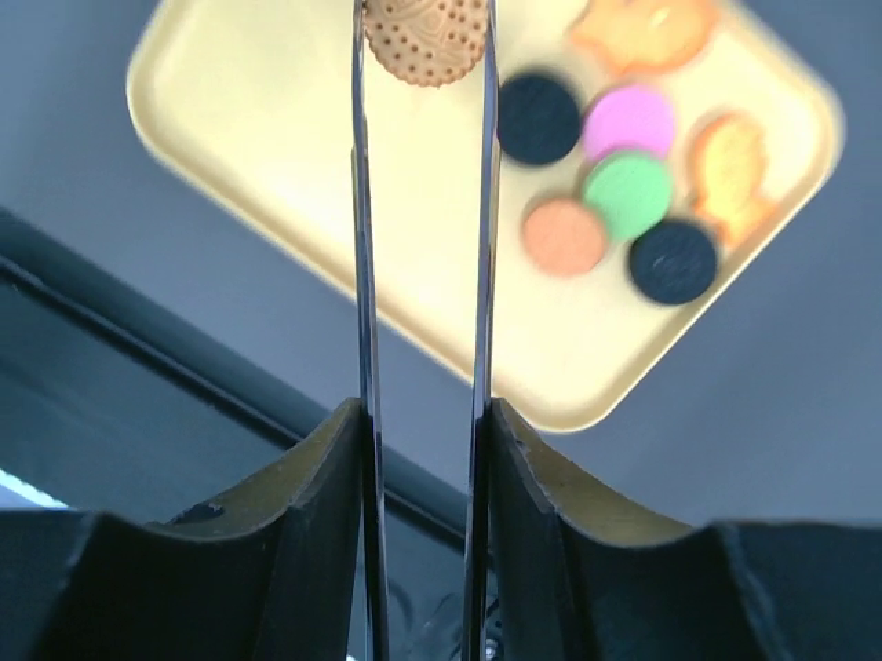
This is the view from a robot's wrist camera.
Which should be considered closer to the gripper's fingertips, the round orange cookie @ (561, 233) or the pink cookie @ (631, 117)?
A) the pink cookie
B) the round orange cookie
B) the round orange cookie

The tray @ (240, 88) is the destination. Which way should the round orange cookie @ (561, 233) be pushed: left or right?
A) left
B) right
A) left

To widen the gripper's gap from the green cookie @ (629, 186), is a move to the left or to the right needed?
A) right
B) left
B) left

